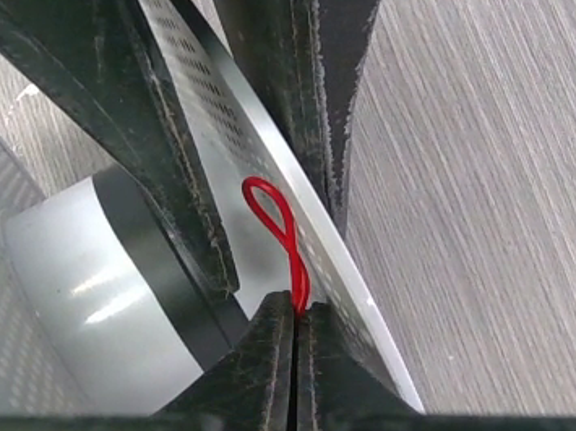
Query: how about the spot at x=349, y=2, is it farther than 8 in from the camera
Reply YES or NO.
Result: NO
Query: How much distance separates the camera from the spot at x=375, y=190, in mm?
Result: 317 mm
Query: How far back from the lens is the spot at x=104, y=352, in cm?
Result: 17 cm
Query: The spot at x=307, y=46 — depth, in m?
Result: 0.10 m
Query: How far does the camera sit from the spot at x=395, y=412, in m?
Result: 0.08 m
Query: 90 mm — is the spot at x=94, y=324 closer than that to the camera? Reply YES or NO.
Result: NO
